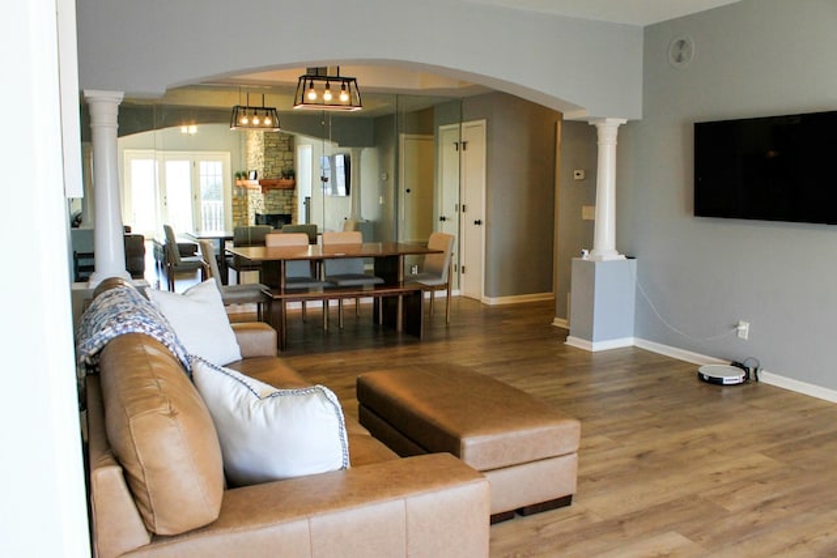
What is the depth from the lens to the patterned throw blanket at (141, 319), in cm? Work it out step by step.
Opposite edges: (76, 354), (188, 354)
Real size across the view ~ 38.0 cm
Apparent size = 188 - 76 = 112 px
Focal length ~ 730 px
Distance = focal length * real size / apparent size = 730 * 38.0 / 112 = 247.7 cm
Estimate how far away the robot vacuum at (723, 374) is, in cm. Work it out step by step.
Opposite edges: (697, 374), (749, 374)
Real size across the view ~ 38.3 cm
Apparent size = 749 - 697 = 52 px
Distance = focal length * real size / apparent size = 730 * 38.3 / 52 = 537.7 cm
